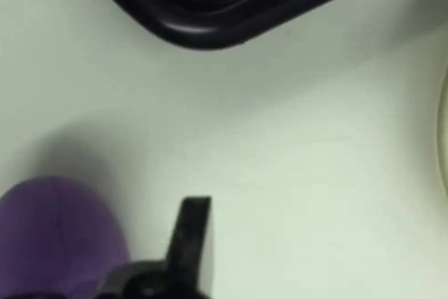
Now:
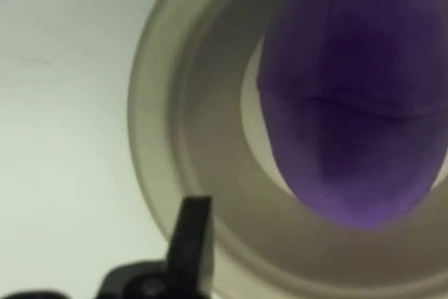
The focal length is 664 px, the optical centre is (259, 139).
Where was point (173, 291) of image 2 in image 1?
on the gripper
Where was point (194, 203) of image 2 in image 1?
on the gripper
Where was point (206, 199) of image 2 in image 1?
on the gripper
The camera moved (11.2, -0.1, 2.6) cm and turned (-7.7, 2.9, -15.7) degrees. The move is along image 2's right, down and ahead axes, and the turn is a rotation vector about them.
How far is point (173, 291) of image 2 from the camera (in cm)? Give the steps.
In image 1: it moves with the camera, so can't triangulate
Estimated depth ≈ 11.5 cm
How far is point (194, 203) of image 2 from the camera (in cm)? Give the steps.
In image 1: it moves with the camera, so can't triangulate
Estimated depth ≈ 15.0 cm
